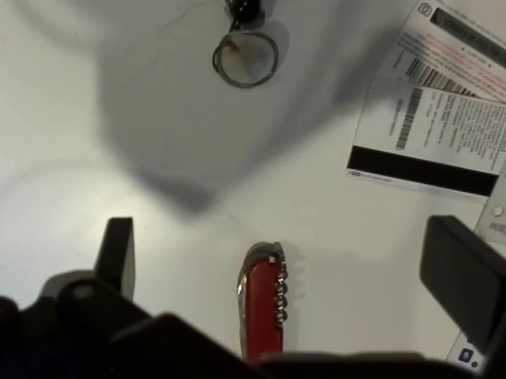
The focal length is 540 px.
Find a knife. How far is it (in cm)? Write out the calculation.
Position in the image: (262, 304)
Endpoints: (238, 301), (286, 301)
Apparent size = 286 − 238 = 48 px
Real size ≈ 2.6 cm
Depth = focal length × real size / apparent size = 540 × 2.6 / 48 = 29.2 cm
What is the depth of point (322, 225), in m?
0.29
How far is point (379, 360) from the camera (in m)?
0.10
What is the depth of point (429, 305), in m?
0.30
